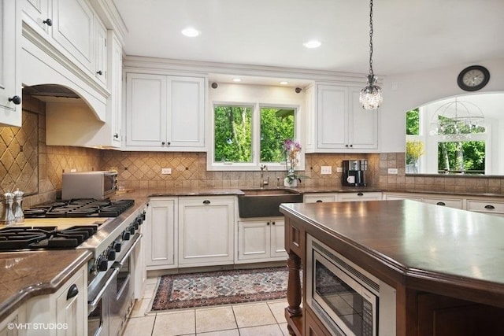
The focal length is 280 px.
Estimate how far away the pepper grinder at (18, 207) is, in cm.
156.5
